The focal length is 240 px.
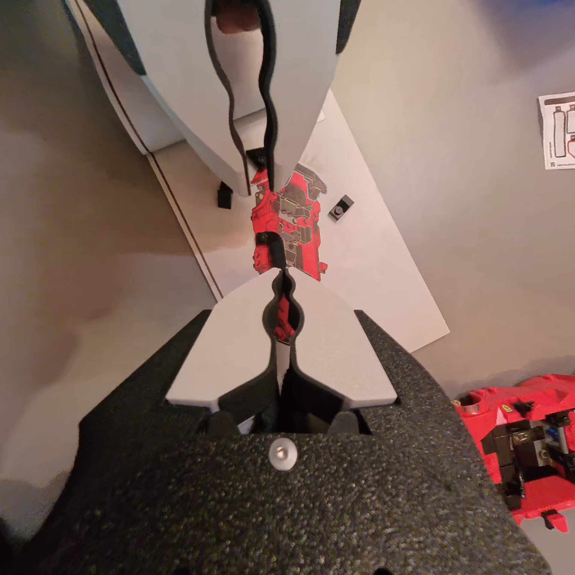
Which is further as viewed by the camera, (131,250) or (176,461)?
(131,250)

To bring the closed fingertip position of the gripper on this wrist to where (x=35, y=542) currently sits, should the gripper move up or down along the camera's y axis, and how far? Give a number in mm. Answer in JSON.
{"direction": "down", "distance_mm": 53}

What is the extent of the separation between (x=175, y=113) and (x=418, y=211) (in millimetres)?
150

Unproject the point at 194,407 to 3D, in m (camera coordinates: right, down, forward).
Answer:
(-0.024, 0.031, 0.063)

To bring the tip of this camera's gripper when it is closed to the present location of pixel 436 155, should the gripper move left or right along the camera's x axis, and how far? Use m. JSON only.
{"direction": "right", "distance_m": 0.104}

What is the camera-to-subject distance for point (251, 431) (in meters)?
0.15

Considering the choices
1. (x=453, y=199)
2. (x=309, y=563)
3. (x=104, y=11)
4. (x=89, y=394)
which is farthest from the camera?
(x=453, y=199)

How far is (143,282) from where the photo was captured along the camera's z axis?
0.15 meters

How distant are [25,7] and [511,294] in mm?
361

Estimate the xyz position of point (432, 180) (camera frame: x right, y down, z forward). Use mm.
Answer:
(99, -73, 165)

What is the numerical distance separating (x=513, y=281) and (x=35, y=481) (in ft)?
1.05

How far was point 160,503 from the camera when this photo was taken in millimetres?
43

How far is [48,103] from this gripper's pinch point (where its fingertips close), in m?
0.18

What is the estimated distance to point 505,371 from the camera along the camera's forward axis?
162 millimetres

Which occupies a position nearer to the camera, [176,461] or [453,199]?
[176,461]

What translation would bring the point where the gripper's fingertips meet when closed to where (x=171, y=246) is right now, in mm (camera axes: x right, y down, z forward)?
(-70, -16, 5)

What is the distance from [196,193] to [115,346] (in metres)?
0.10

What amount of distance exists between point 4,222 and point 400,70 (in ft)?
0.88

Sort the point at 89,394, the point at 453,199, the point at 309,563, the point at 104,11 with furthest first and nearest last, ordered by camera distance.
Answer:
the point at 453,199 > the point at 89,394 > the point at 104,11 > the point at 309,563

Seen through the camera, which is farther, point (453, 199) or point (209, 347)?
point (453, 199)

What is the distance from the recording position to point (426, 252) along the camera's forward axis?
0.16 metres

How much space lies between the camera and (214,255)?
151 millimetres

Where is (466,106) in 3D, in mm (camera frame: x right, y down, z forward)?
(125, -126, 169)

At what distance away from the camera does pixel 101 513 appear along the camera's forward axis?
4.2 centimetres

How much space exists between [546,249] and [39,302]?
330 mm

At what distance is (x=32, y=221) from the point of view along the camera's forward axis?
143 mm

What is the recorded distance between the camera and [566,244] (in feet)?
0.56
